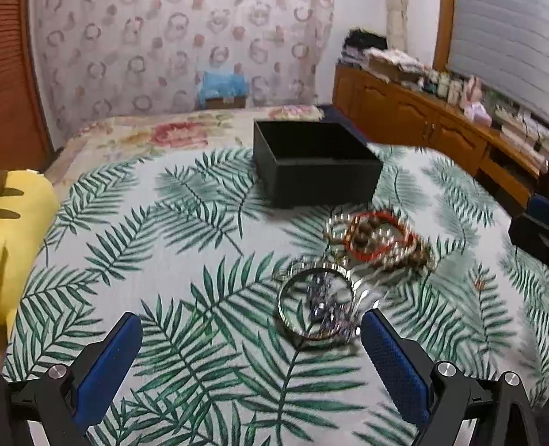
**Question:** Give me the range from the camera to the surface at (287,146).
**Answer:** 14.8 in

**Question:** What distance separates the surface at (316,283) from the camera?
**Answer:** 8.9 in

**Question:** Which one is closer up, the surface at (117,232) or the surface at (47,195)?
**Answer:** The surface at (117,232)

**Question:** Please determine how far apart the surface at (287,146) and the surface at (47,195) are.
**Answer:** 22.5 in

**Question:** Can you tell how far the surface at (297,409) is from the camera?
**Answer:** 5.7 in

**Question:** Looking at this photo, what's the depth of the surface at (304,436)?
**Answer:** 5.2 in

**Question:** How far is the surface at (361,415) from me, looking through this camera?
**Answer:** 5.6 in

